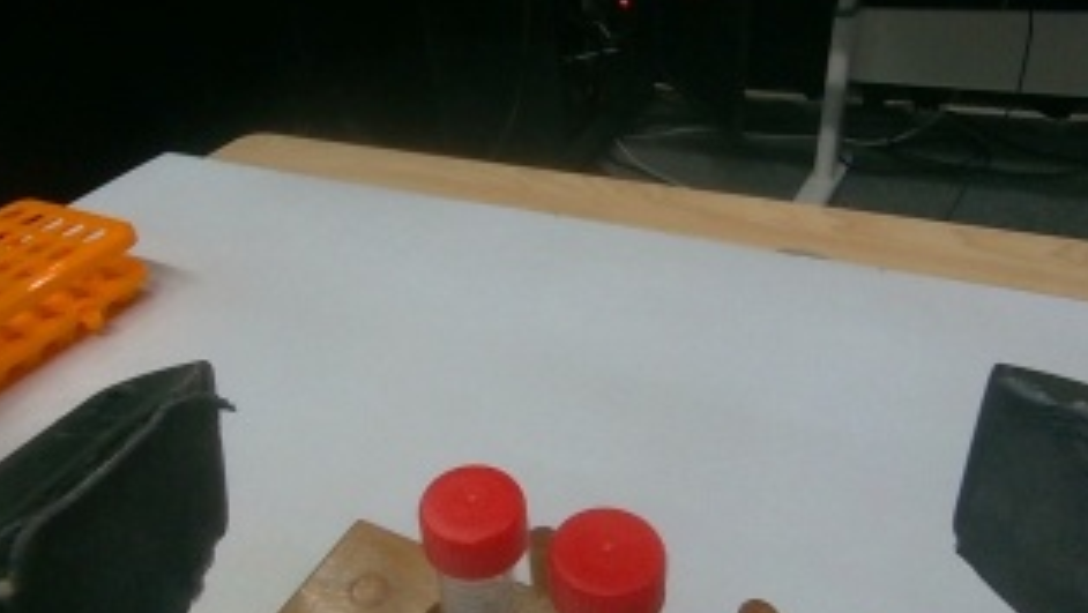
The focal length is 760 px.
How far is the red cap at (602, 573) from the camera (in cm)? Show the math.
Real size ≈ 1.9 cm
Opposite edges: (549, 573), (663, 573)
Size in the image = 663 - 549 = 114 px
Distance from the camera = focal length × real size / size in the image = 760 × 1.9 / 114 = 12.7 cm
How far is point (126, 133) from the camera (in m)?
1.318
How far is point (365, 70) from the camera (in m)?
1.638
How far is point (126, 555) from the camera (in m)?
0.068
